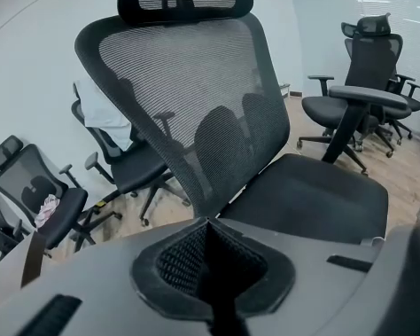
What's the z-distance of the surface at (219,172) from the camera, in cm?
31.0

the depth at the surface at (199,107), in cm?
25.5

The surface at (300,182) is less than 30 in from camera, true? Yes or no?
yes

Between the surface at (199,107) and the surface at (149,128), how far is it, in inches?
4.3

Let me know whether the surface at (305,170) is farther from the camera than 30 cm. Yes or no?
yes

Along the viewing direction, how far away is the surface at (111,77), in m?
0.161

